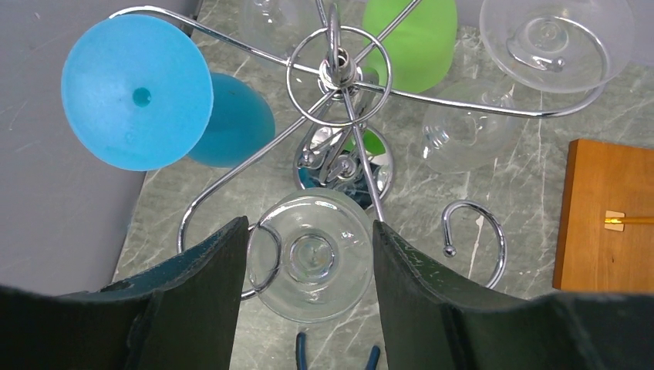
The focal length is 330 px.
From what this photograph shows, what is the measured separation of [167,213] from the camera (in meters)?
0.505

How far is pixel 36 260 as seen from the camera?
0.397 meters

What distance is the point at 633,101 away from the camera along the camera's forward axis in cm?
48.3

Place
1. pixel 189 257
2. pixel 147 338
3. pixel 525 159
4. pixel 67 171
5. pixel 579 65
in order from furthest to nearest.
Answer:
pixel 525 159 → pixel 67 171 → pixel 579 65 → pixel 189 257 → pixel 147 338

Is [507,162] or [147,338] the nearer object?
[147,338]

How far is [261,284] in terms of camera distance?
14.5cm

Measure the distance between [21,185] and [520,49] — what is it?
467 mm

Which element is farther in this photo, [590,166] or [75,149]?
[590,166]

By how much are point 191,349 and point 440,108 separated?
237 millimetres

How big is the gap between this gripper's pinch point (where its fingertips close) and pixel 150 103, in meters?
0.102

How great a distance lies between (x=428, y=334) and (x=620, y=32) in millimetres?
175

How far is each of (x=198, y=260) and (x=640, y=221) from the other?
53.1cm

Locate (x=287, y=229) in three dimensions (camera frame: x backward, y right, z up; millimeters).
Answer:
(-147, -17, -19)

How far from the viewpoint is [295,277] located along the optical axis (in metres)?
0.146

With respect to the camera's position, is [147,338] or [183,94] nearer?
[147,338]

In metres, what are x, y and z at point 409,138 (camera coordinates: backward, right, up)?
(-0.496, 0.124, 0.073)

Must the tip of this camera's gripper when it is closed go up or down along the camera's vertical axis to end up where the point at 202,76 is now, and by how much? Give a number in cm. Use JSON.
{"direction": "up", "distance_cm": 7.1}

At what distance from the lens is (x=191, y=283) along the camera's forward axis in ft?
0.264

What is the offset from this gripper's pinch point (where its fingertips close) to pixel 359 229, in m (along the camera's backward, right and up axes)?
(-0.001, 0.021, -0.002)

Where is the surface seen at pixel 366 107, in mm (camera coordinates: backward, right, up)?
(-287, 35, 69)

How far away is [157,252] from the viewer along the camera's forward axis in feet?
1.641

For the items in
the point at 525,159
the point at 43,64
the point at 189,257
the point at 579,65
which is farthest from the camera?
the point at 525,159

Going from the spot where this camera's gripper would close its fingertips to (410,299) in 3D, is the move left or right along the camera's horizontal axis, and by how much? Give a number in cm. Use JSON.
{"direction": "right", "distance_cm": 2.7}

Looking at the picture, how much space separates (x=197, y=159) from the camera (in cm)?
26.5

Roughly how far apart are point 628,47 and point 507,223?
0.367 m

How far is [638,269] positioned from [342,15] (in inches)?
21.69

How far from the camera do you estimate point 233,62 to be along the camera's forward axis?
522mm
